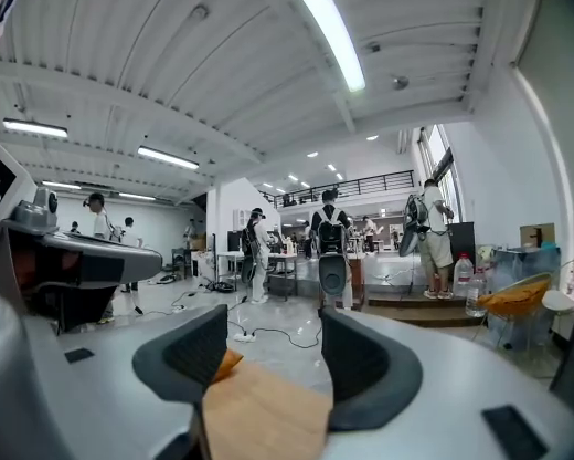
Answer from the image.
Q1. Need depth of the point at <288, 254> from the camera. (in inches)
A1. 108.1 in

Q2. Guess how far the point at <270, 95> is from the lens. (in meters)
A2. 1.594 m

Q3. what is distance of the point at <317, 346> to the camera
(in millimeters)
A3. 1313 mm

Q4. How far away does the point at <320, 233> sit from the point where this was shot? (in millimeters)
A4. 1802 mm

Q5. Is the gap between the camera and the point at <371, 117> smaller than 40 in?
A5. no

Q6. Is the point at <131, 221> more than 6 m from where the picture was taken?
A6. no

